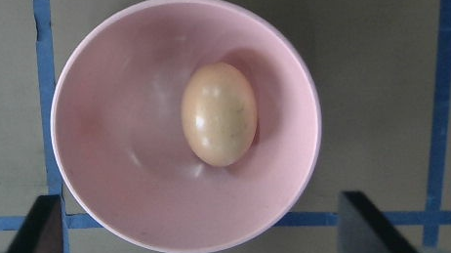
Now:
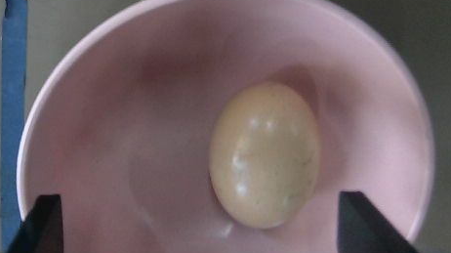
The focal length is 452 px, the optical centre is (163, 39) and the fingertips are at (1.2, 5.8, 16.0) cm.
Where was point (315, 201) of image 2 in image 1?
[263, 146]
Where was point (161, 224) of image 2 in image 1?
[155, 171]
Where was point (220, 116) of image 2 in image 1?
[186, 91]
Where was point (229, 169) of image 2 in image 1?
[193, 125]
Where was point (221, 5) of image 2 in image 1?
[172, 12]
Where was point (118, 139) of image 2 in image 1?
[121, 112]
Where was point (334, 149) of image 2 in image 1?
[271, 106]
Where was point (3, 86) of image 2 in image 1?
[40, 88]
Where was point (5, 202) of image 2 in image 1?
[49, 173]
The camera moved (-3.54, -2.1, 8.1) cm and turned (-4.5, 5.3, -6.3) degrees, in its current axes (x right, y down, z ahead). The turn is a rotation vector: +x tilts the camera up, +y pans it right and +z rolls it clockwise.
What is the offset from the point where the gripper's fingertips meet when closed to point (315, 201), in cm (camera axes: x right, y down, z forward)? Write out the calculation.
Same point in image 1: (263, 146)
Lens distortion: small
Without the rotation = (263, 146) rotated by (4.5, -5.3, 6.3) degrees = (209, 116)
Shift in x = 209 − 315 = -106 px
Pixels from centre = 209 − 163 = 46 px
Depth = (focal length × move right − pixels from centre × move ahead) / shift = (452 × (-3.54) − 46 × 8.1) / (-106) = (-1600.08 − 372.6) / (-106) = -1972.68 / (-106) = 18.6 cm
Right of the camera = (x − centre x) × depth / focal length = (315 − 163) × 18.6 / 452 = 6.3 cm
Down from the camera = (y − centre y) × depth / focal length = (201 − 39) × 18.6 / 452 = 6.7 cm
From the fingertips = (right, down, depth) − fingertips = (6.3, 6.7, 18.6) − (1.2, 5.8, 16.0) = (5.1, 0.9, 2.6) cm
Between the fingers? no
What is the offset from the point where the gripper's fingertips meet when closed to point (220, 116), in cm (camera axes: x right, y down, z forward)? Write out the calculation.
Same point in image 1: (186, 91)
Lens distortion: small
Without the rotation = (186, 91) rotated by (4.5, -5.3, 6.3) degrees = (140, 55)
Shift in x = 140 − 220 = -80 px
Pixels from centre = 140 − 163 = -23 px
Depth = (focal length × move right − pixels from centre × move ahead) / shift = (452 × (-3.54) − (-23) × 8.1) / (-80) = (-1600.08 − (-186.3)) / (-80) = -1413.78 / (-80) = 17.7 cm
Right of the camera = (x − centre x) × depth / focal length = (220 − 163) × 17.7 / 452 = 2.2 cm
Down from the camera = (y − centre y) × depth / focal length = (116 − 39) × 17.7 / 452 = 3.0 cm
From the fingertips = (right, down, depth) − fingertips = (2.2, 3.0, 17.7) − (1.2, 5.8, 16.0) = (1.0, -2.8, 1.7) cm
Between the fingers? no
